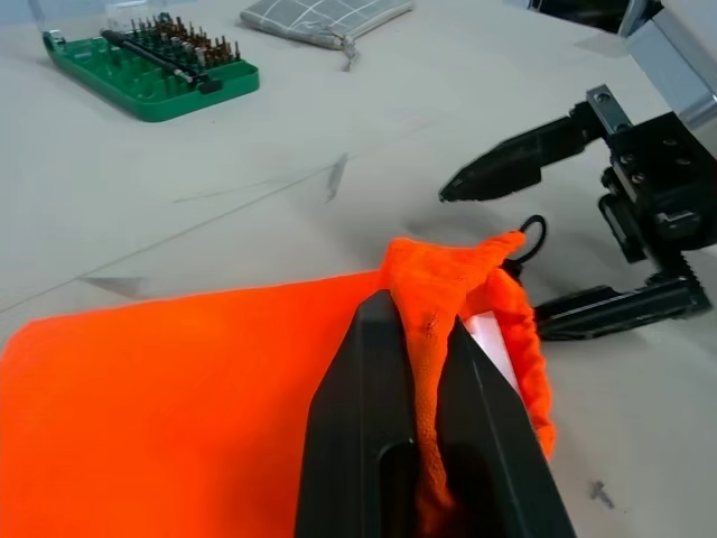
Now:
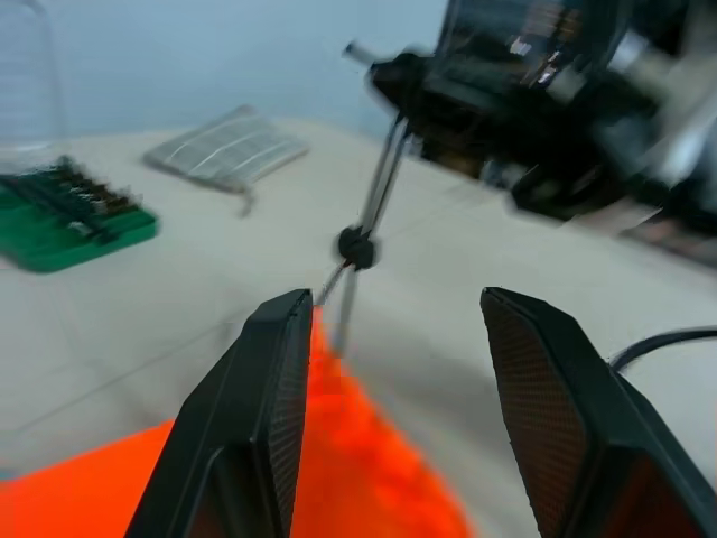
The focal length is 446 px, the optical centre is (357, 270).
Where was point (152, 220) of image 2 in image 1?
[254, 69]
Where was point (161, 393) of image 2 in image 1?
[276, 226]
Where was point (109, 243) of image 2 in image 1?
[213, 92]
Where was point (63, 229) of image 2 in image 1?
[168, 78]
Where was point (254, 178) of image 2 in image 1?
[355, 35]
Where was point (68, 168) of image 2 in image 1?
[167, 24]
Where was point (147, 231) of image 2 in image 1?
[250, 81]
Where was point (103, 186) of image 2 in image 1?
[202, 39]
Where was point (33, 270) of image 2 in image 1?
[143, 119]
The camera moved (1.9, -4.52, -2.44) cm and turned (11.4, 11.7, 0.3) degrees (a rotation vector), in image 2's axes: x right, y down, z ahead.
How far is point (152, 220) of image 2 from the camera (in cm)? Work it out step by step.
In image 1: (254, 69)
Lens distortion: small
Without the rotation = (254, 69) rotated by (-11.4, -11.7, -0.3) degrees = (162, 159)
Disparity in y = 159 - 220 = -61 px
Pixels from centre = 159 - 270 = -111 px
Depth = (focal length * move down - pixels from centre * move ahead) / disparity = (446 * (-4.52) - (-111) * (-2.44)) / (-61) = (-2015.92 - 270.84) / (-61) = -2286.76 / (-61) = 37.5 cm
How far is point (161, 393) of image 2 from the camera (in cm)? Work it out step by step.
In image 1: (276, 226)
Lens distortion: small
Without the rotation = (276, 226) rotated by (-11.4, -11.7, -0.3) degrees = (177, 316)
Disparity in y = 316 - 393 = -77 px
Pixels from centre = 316 - 270 = 46 px
Depth = (focal length * move down - pixels from centre * move ahead) / disparity = (446 * (-4.52) - 46 * (-2.44)) / (-77) = (-2015.92 - (-112.24)) / (-77) = -1903.68 / (-77) = 24.7 cm
